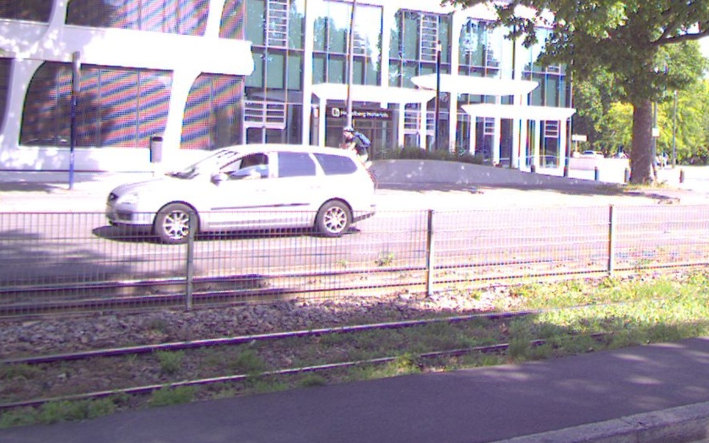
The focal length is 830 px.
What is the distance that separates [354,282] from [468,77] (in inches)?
1721

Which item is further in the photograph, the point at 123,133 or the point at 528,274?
the point at 123,133

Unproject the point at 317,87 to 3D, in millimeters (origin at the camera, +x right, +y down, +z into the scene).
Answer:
(-2266, -8177, 52642)

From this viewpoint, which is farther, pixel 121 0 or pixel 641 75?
pixel 121 0

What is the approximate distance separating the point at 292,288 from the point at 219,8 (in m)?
27.6

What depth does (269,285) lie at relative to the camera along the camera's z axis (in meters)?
9.13

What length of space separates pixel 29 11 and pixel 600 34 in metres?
20.9

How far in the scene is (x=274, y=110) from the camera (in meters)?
55.6

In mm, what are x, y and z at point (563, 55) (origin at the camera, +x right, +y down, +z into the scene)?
(7367, -5626, 28434)

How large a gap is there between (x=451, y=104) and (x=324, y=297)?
5416cm

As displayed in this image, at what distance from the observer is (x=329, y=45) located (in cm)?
5696

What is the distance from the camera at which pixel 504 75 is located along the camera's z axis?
51.8m

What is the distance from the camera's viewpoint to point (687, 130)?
70564 mm

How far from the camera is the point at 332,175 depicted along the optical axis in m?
14.2

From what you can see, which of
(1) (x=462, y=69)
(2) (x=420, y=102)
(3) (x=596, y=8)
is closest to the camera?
(3) (x=596, y=8)

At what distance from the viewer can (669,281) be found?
9325 millimetres

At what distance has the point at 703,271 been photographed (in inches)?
386

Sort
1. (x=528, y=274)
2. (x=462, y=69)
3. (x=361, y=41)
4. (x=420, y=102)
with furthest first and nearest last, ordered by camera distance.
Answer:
(x=361, y=41), (x=420, y=102), (x=462, y=69), (x=528, y=274)

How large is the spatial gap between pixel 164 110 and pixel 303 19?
2398 centimetres

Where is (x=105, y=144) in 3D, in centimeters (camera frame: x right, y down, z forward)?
(-950, -289, 3303)

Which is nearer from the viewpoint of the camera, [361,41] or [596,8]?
[596,8]

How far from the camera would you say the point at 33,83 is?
105 ft

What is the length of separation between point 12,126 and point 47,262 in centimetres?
2353
